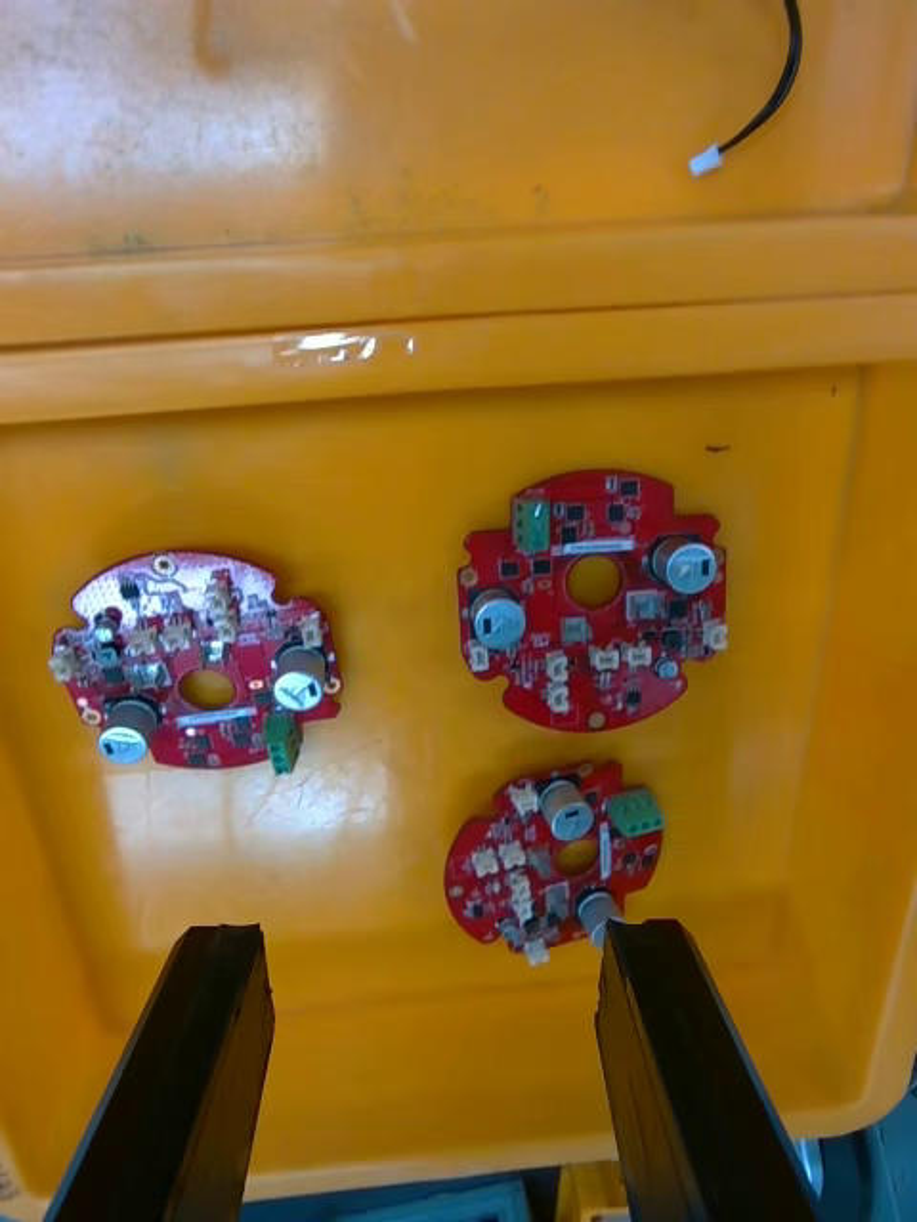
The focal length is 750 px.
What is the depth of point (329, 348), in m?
0.164
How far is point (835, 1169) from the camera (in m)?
0.563
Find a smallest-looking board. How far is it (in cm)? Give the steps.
Position in the image: (553, 858)
Edge pixels: (479, 942), (621, 778)
Apparent span = √((621 − 479)² + (942 − 778)²) = 217 px
Actual span ≈ 9.1 cm
Distance = focal length × actual span / apparent span = 750 × 9.1 / 217 = 31.5 cm
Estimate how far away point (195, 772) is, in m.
0.281
